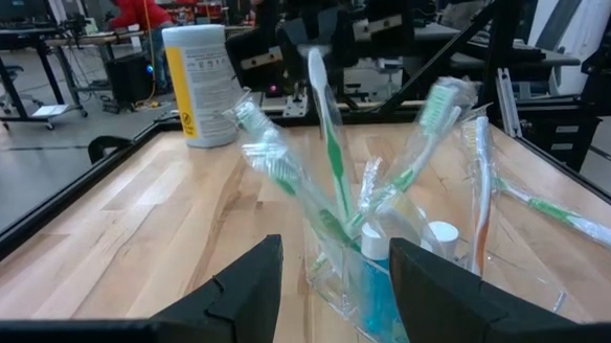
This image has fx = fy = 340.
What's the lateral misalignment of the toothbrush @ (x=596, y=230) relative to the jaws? right 305 millimetres
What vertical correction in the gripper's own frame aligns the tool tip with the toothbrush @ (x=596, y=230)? down 108 millimetres
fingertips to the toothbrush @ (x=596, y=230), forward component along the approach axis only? approximately 231 millimetres
